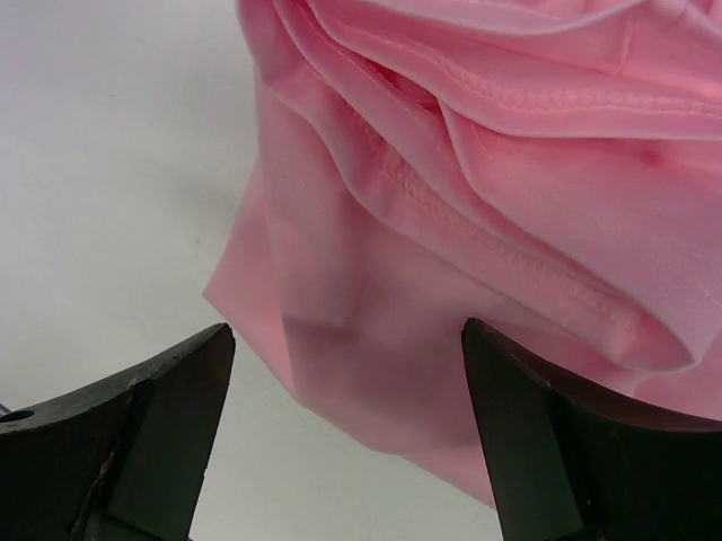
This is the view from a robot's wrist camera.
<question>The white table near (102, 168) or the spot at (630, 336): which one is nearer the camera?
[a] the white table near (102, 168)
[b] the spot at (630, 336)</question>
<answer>b</answer>
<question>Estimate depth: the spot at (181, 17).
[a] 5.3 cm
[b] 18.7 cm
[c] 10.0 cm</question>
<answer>b</answer>
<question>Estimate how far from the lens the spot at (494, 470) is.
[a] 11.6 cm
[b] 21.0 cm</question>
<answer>a</answer>
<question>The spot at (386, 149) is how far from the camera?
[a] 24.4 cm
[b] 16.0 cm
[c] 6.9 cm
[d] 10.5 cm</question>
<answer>b</answer>
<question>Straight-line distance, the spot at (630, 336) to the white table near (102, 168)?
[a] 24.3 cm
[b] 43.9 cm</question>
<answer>a</answer>
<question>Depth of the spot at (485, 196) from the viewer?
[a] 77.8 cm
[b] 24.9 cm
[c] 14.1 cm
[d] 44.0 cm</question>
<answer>c</answer>
